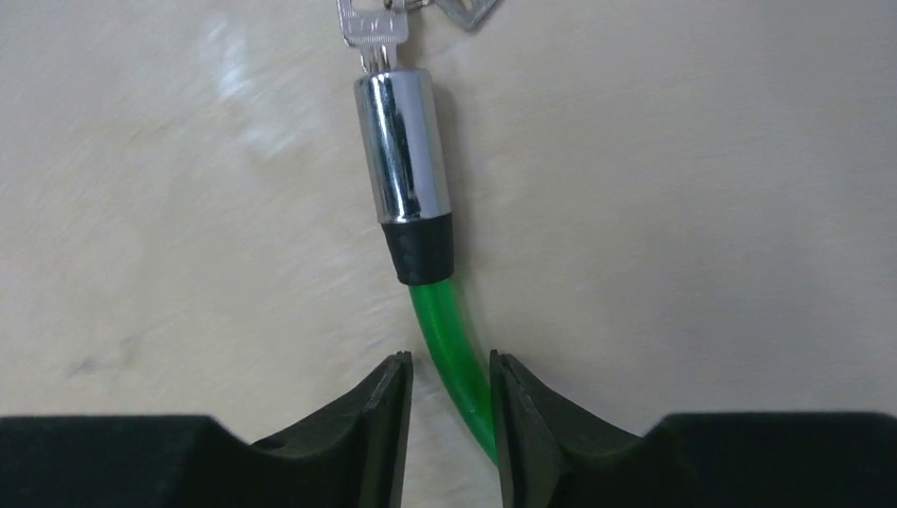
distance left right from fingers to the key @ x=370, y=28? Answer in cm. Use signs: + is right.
-2.1
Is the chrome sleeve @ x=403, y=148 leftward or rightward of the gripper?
left
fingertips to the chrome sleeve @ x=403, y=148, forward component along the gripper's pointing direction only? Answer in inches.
1.0
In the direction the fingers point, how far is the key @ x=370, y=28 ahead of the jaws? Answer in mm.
53
